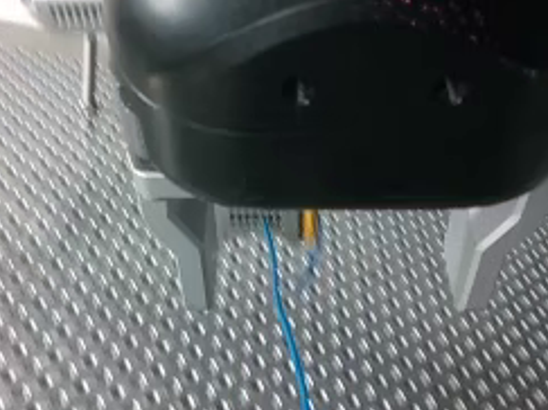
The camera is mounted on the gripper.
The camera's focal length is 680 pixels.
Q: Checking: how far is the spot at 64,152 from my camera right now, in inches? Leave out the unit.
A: 23.0
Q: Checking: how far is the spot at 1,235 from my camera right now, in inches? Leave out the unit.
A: 18.9
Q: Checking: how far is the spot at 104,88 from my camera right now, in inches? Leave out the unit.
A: 27.3
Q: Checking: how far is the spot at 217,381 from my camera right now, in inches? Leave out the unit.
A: 16.1
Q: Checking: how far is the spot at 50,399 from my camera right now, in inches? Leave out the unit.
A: 14.8
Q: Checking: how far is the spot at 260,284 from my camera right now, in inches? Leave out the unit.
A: 19.5
